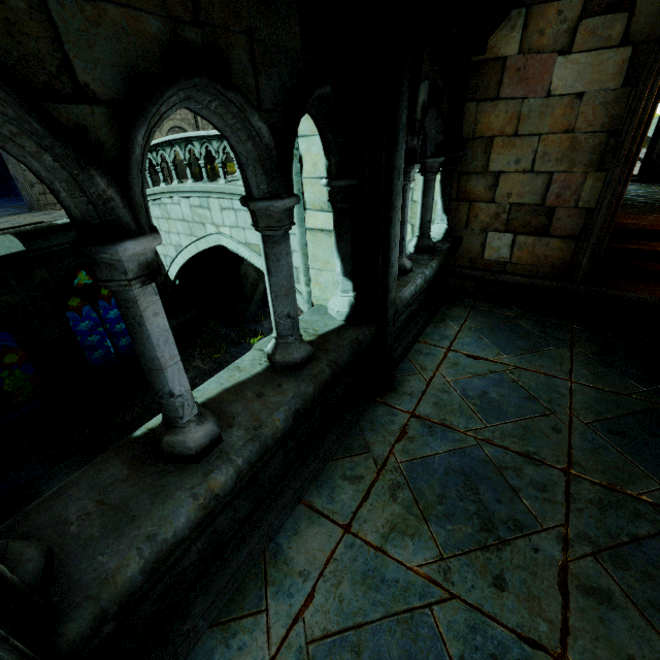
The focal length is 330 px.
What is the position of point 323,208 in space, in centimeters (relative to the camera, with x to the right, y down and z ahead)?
(-6, -110, 300)

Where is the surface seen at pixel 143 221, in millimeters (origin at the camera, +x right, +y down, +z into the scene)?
(-746, -436, 1322)

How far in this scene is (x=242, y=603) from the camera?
2.10 meters

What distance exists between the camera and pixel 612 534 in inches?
92.2

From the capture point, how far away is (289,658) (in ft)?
6.13

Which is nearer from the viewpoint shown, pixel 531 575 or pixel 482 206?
pixel 531 575

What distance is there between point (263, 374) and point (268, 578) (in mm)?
1365

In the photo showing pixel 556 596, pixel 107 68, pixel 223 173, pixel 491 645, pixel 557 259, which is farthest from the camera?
pixel 223 173

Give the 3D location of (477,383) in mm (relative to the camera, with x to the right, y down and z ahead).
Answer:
(1703, 611, 3797)

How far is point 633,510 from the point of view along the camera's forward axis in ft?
8.12

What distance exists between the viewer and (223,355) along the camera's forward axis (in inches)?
540

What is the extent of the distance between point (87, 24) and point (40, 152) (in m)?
0.44

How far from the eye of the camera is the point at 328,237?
10.2 ft

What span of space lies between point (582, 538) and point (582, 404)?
155cm

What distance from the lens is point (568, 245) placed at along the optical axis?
16.3 feet

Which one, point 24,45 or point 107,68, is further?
point 107,68

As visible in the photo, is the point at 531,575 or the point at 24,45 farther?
the point at 531,575

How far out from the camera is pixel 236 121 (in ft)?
5.51

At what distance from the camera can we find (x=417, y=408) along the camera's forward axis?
3492 mm

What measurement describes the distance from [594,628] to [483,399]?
1.92 m

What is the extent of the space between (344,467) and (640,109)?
5312 mm

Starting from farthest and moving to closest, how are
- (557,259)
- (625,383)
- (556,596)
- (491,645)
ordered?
1. (557,259)
2. (625,383)
3. (556,596)
4. (491,645)

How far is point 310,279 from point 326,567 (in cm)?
247
